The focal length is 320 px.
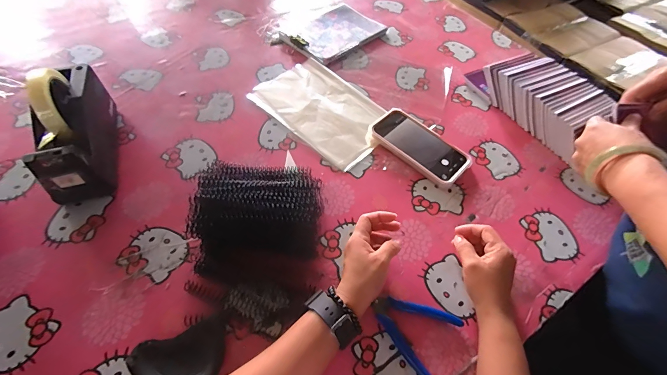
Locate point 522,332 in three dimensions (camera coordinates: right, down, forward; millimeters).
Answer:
(238, 183, 402)

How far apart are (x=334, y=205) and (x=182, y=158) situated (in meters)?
0.262

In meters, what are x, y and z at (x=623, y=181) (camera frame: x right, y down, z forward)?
(0.331, -0.007, 0.364)

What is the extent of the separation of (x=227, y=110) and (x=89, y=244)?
304 mm

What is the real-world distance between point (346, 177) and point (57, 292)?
413mm

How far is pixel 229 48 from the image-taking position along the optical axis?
27.86 inches

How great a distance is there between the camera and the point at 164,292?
15.92 inches

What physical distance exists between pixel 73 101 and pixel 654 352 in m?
0.891

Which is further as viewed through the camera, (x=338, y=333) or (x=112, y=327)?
(x=112, y=327)

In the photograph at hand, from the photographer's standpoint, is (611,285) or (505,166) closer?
(611,285)

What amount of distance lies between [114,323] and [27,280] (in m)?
0.132

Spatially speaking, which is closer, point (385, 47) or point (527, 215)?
point (527, 215)

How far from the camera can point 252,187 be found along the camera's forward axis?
0.440 meters

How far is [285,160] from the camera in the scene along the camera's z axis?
0.532 meters

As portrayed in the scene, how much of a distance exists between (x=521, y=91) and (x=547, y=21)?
1258mm

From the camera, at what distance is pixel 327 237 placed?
0.460 metres

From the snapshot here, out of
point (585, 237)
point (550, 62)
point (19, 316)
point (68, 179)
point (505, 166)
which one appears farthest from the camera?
point (550, 62)

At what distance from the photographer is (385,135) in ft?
1.845

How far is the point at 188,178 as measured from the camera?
19.79 inches

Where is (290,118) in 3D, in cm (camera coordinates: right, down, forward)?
(-7.9, -12.8, 59.3)

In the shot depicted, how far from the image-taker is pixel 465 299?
423mm

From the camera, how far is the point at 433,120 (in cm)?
60.8

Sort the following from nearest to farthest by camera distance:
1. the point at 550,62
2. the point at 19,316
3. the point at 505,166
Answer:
the point at 19,316 < the point at 505,166 < the point at 550,62
